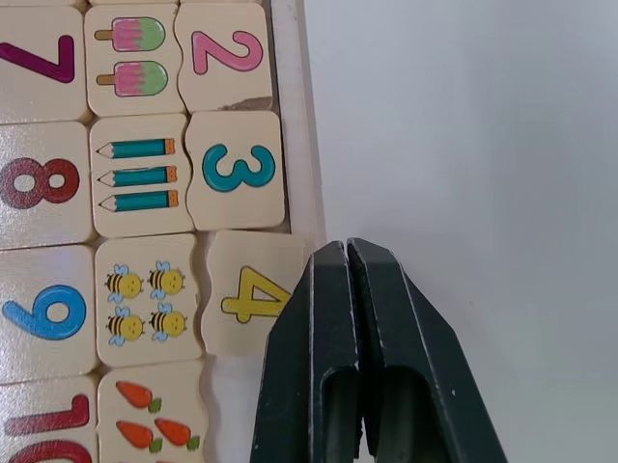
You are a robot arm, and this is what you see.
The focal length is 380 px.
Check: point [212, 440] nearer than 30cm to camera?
yep

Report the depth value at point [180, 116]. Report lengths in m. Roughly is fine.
0.11

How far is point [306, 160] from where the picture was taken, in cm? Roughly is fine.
11

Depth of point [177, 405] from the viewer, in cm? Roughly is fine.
10

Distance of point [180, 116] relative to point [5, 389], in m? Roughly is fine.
0.09

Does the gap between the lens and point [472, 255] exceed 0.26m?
nope

